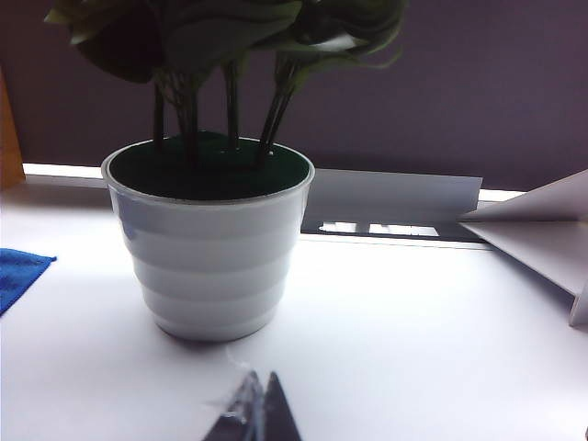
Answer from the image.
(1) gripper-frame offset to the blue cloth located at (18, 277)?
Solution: 10.4 inches left, 6.4 inches down, 10.2 inches forward
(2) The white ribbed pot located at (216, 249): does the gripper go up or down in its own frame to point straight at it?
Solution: down
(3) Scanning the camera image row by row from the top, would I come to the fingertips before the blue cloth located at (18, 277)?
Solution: no
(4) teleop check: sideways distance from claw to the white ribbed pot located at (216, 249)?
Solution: 2.0 inches left
